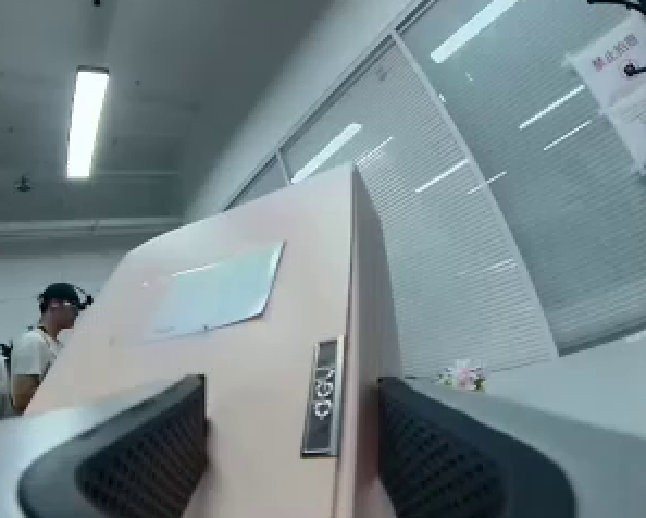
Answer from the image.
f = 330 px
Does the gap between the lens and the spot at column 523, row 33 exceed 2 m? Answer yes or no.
No
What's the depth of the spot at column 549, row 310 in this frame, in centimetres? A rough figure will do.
111 cm from the camera.
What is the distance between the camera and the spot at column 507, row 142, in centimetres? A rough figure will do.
The depth is 113 cm.
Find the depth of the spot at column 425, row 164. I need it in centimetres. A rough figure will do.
Approximately 139 cm.
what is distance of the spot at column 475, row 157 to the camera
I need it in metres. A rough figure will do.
Approximately 1.23 m.
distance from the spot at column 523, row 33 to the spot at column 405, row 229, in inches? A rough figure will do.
Straight line: 38 in.
